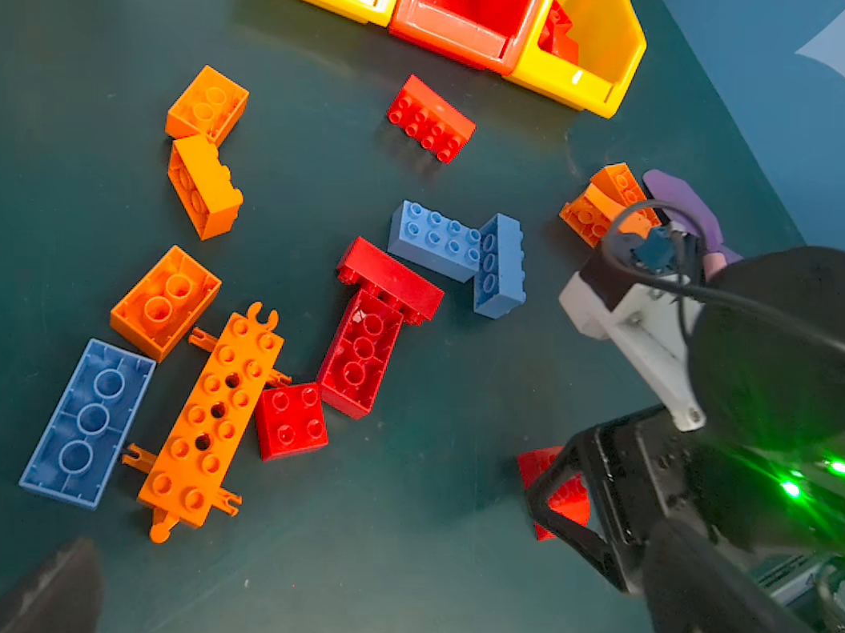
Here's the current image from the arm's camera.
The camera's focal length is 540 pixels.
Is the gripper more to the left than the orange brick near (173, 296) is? No
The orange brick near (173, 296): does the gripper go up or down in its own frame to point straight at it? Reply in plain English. In the gripper's own frame, the vertical direction toward the orange brick near (173, 296) is down.
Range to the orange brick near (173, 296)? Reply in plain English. The picture puts the orange brick near (173, 296) at a depth of 0.282 m.
